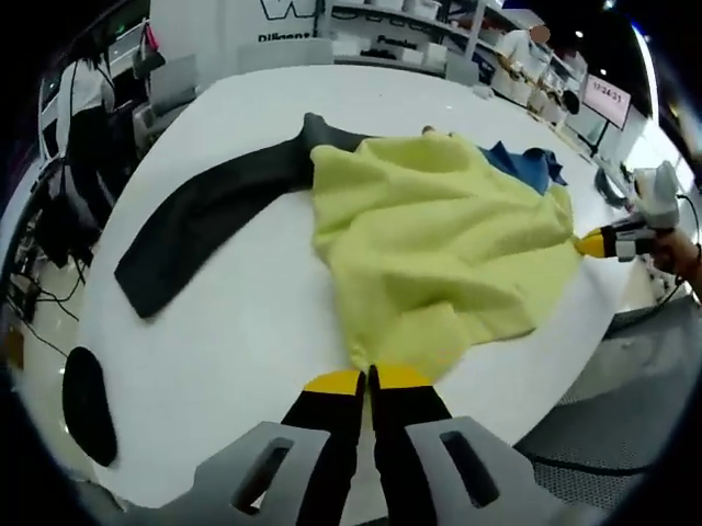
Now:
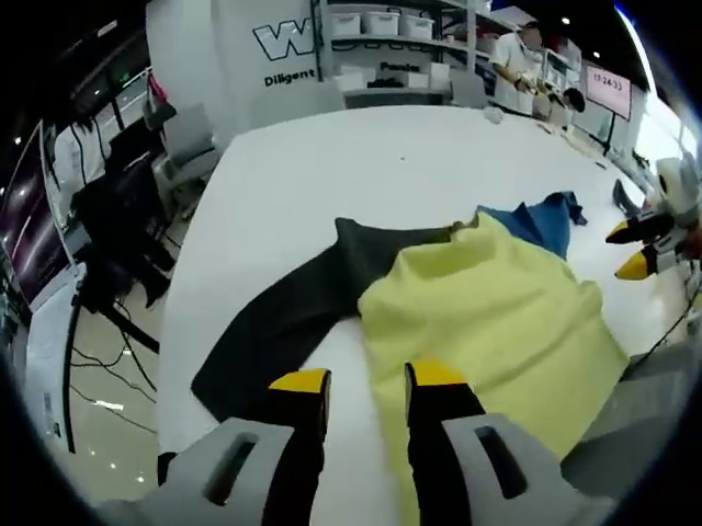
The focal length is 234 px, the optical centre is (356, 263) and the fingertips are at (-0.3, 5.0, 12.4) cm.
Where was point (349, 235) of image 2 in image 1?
[315, 127]
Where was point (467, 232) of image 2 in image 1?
[439, 135]
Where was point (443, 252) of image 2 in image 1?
[410, 143]
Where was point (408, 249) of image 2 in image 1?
[373, 139]
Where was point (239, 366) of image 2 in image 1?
[167, 238]
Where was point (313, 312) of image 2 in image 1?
[265, 176]
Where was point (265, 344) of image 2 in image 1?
[202, 213]
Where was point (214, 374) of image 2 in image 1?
[140, 253]
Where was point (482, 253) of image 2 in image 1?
[453, 161]
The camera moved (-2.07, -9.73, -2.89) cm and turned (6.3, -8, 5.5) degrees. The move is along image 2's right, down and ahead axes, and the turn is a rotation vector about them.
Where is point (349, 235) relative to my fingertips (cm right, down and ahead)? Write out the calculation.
Same point in image 1: (315, 127)
Lens distortion: too large to triangulate
Depth ≈ 27.8 cm
Right of the camera = (x − centre x) × depth / focal length = (349 − 356) × 27.8 / 234 = -0.8 cm
Down from the camera = (y − centre y) × depth / focal length = (235 − 263) × 27.8 / 234 = -3.3 cm
Offset = (right, down, depth) − fingertips = (-0.8, -3.3, 27.8) − (-0.3, 5.0, 12.4) = (-0.5, -8.3, 15.4) cm
Would the fingertips close on that exact spot? no
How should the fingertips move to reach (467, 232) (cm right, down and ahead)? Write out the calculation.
Same point in image 1: (439, 135)
Lens distortion: too large to triangulate
Depth ≈ 25.7 cm
Right of the camera ≈ 13.5 cm
Down from the camera ≈ -3.7 cm
Offset = (right, down, depth) − fingertips = (13.5, -3.7, 25.7) − (-0.3, 5.0, 12.4) = (13.8, -8.7, 13.3) cm
Would the fingertips close on that exact spot? no
